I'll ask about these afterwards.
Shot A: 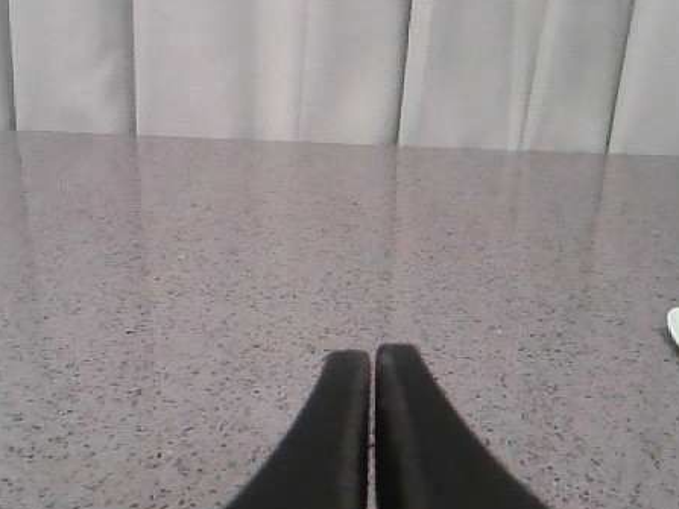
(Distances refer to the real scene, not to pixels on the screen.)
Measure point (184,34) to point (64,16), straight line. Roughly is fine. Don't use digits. eleven centimetres
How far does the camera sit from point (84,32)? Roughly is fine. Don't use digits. seventy-four centimetres
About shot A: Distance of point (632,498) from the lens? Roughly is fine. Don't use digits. thirty centimetres
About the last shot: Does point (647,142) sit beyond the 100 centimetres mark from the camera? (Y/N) N
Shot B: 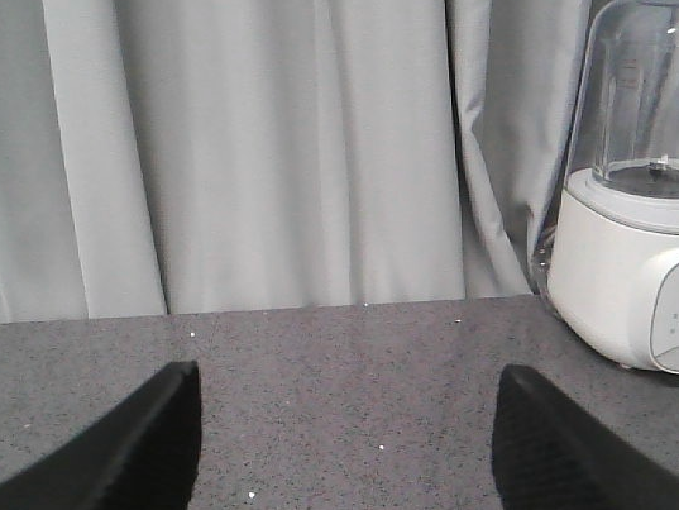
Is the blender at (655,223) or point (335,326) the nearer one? the blender at (655,223)
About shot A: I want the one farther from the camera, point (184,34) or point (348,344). point (184,34)
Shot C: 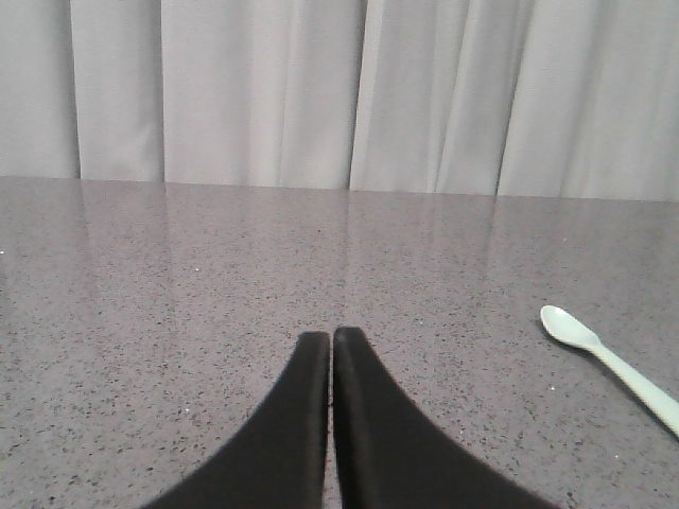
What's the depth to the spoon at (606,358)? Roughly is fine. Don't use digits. thirty-six centimetres
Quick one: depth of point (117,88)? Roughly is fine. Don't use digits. seventy-three centimetres
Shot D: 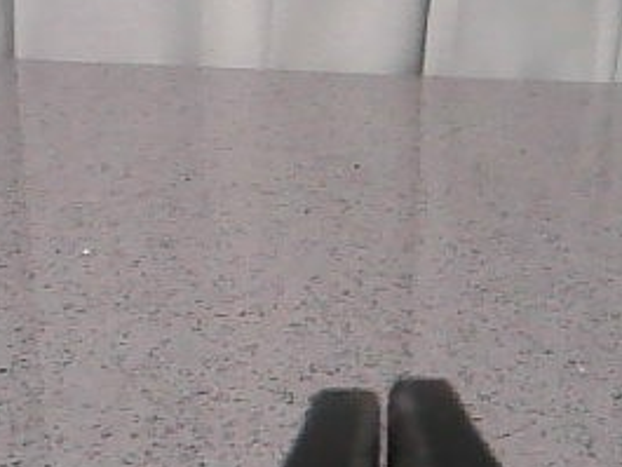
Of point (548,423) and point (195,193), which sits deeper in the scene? point (195,193)
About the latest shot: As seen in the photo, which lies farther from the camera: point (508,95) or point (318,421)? point (508,95)
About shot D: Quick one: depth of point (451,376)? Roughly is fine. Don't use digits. forty-one centimetres
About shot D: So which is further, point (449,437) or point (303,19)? point (303,19)
